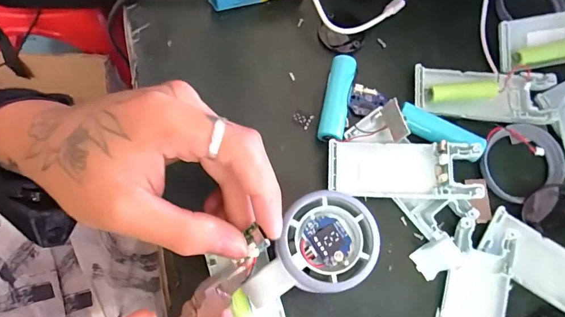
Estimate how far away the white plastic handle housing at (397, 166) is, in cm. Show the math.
Opposite edges: (327, 187), (486, 188)
Physical size ~ 11.3 cm
Size in the image = sqrt((486 - 327)**2 + (188 - 187)**2) = 159 px
Focal length ~ 390 px
Depth = focal length * physical size / size in the image = 390 * 11.3 / 159 = 27.7 cm
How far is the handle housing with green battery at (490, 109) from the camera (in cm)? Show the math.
Opposite edges: (414, 73), (556, 84)
Physical size ~ 11.0 cm
Size in the image = sqrt((556 - 414)**2 + (84 - 73)**2) = 142 px
Depth = focal length * physical size / size in the image = 390 * 11.0 / 142 = 30.2 cm
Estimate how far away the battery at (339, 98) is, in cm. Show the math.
Opposite edges: (346, 55), (329, 139)
Physical size ~ 6.5 cm
Size in the image = sqrt((346 - 329)**2 + (139 - 55)**2) = 86 px
Depth = focal length * physical size / size in the image = 390 * 6.5 / 86 = 29.5 cm
